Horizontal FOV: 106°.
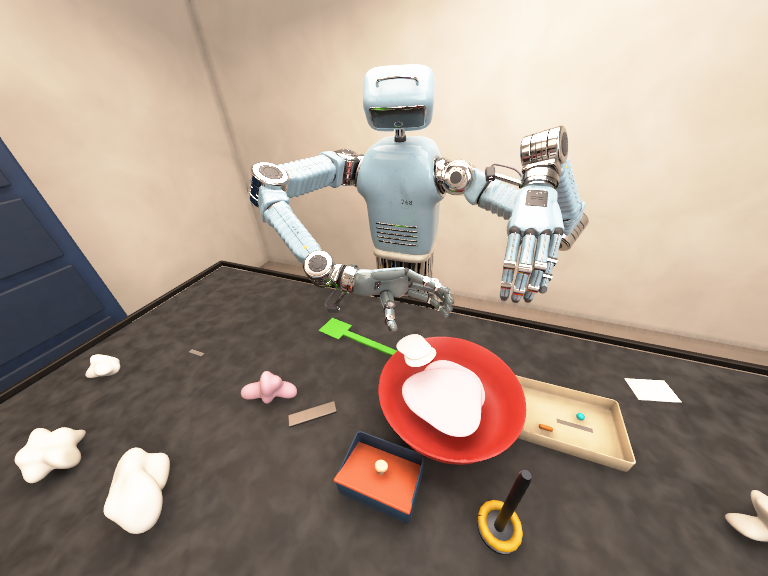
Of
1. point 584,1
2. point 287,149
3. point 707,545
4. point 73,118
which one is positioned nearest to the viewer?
point 707,545

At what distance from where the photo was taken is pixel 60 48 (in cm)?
137.3

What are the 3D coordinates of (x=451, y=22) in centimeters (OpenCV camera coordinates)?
(33.7, -132.5, 144.6)

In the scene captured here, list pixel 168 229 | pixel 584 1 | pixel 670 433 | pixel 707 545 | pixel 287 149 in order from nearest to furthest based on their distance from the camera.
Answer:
pixel 707 545
pixel 670 433
pixel 584 1
pixel 168 229
pixel 287 149

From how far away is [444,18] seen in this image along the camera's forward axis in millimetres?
1448

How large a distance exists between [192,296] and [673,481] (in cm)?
140.5

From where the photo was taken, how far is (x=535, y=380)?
682 millimetres

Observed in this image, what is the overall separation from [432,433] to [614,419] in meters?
0.40

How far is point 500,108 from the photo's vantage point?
156.4 cm

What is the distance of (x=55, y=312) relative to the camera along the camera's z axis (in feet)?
3.73

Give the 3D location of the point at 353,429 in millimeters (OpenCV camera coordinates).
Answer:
(-67, 312, 639)

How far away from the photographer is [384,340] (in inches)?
33.77

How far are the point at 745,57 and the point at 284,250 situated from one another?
9.672 ft

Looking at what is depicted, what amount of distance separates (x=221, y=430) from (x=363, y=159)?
0.82m

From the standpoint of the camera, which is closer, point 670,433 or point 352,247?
point 670,433

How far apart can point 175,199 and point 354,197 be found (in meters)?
1.22

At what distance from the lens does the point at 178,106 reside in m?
1.90

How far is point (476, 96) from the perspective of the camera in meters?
1.57

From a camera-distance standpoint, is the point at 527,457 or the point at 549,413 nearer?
the point at 527,457

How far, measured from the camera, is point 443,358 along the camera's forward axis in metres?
0.74

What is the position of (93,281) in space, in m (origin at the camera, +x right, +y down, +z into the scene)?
(-1.249, -0.028, 1.246)

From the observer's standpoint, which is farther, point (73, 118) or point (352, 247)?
point (352, 247)

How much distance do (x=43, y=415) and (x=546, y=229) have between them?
3.859ft
